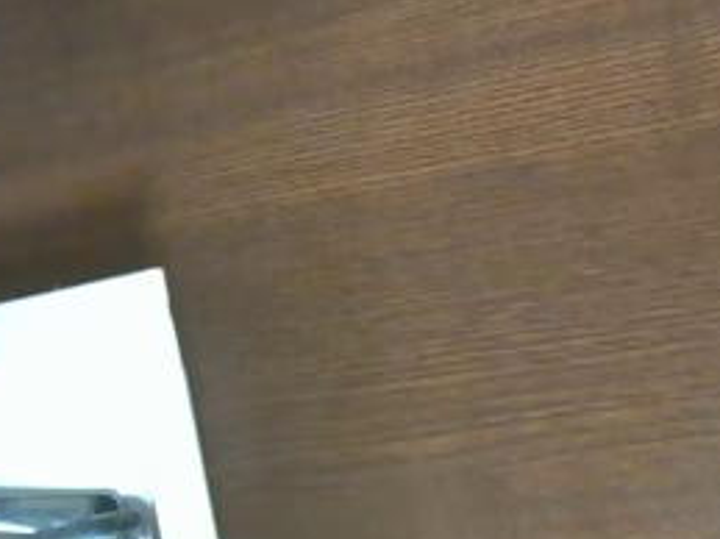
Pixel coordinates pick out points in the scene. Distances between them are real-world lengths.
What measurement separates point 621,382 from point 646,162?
75 millimetres

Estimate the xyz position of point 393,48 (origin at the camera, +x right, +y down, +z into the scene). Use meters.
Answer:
(0.013, -0.079, 0.327)

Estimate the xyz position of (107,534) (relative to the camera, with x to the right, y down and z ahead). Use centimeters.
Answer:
(-8.9, 9.7, 34.7)

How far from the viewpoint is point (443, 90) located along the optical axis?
320 millimetres

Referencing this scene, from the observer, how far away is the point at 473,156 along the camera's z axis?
0.315 metres

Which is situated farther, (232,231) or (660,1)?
(232,231)

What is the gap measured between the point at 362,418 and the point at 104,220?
0.410 feet

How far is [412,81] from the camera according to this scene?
0.324 meters

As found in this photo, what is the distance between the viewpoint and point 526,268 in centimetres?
30.7

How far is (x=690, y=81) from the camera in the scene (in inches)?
11.40

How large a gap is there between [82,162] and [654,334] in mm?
224

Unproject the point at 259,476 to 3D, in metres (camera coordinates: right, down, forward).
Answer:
(-0.035, 0.076, 0.340)

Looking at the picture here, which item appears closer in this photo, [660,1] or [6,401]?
[660,1]

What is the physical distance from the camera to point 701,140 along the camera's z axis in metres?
0.288

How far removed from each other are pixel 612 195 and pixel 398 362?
3.74 inches

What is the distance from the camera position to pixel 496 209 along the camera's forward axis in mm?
312

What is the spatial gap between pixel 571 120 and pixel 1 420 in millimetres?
237

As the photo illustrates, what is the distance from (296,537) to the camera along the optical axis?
334 mm

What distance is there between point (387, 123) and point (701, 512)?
0.173 metres

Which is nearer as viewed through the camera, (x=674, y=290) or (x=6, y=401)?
(x=674, y=290)

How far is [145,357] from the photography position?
33.6 cm
